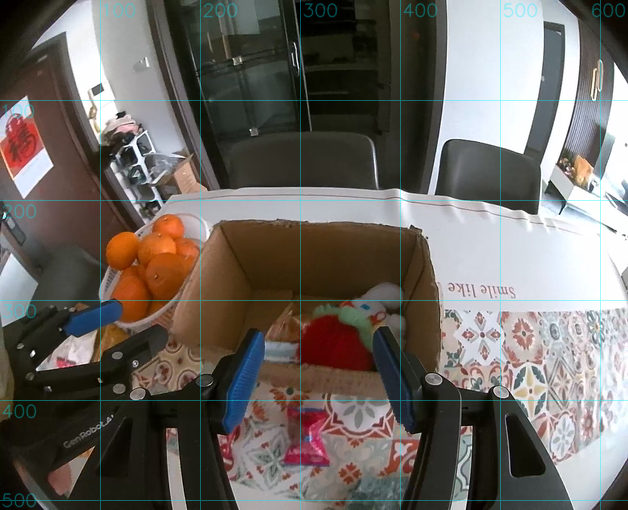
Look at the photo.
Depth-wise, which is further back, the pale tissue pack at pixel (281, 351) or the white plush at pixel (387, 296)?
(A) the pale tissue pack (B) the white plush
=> B
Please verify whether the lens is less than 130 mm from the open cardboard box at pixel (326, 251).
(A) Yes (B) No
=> B
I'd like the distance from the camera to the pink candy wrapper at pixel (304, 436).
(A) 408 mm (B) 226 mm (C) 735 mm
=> B
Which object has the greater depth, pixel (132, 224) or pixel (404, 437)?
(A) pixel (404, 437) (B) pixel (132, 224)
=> B
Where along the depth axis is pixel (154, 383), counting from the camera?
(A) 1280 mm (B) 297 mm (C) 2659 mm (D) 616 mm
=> B
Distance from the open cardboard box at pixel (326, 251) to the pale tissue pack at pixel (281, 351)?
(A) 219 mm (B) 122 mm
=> B
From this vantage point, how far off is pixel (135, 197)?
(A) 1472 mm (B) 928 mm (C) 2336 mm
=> A
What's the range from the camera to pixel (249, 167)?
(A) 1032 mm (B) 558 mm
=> B
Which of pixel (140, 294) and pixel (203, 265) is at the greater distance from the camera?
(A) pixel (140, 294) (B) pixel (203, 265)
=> A
